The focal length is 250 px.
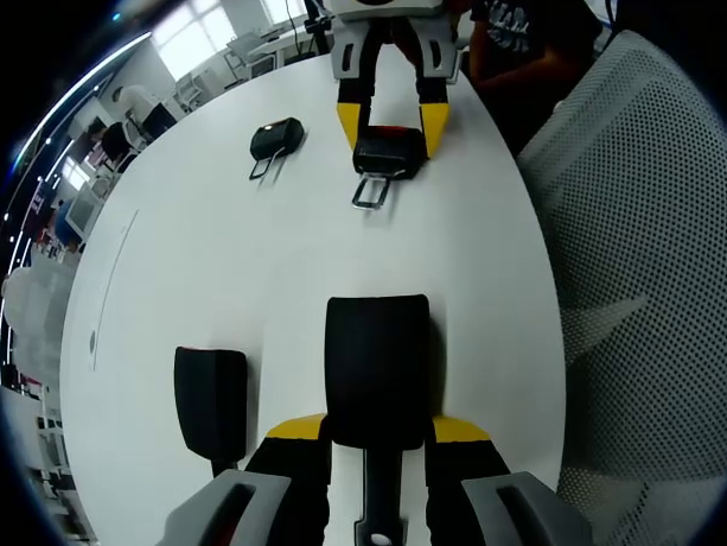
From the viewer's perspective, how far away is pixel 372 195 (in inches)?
7.25

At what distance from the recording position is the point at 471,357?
12.6cm

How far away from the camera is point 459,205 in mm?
167

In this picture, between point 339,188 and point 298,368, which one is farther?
point 339,188

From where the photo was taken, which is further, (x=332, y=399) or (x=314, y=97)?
(x=314, y=97)

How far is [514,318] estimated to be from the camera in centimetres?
12.9

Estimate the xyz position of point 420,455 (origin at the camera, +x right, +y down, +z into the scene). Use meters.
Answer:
(0.030, 0.099, 0.109)

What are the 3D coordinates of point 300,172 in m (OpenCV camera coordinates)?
(-0.058, -0.092, 0.213)

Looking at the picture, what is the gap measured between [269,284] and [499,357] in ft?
0.516

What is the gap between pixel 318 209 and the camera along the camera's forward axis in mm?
189

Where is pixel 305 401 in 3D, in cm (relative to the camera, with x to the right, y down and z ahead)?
(-3.6, 7.6, 13.3)

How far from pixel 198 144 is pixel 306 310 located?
15.24 inches

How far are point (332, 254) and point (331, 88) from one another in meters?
0.284

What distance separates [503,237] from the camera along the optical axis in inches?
5.95

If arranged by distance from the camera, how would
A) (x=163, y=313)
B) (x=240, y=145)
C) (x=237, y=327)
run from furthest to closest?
(x=240, y=145) > (x=163, y=313) > (x=237, y=327)

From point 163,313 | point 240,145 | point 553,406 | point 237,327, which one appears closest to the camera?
point 553,406

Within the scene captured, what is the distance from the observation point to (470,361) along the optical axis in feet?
0.412

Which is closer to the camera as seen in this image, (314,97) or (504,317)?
(504,317)

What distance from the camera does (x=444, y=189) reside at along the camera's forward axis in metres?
0.176

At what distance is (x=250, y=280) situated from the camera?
0.175 m

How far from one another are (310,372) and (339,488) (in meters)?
0.076

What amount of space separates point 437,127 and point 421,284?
12.2 centimetres

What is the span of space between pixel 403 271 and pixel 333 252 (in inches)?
1.95
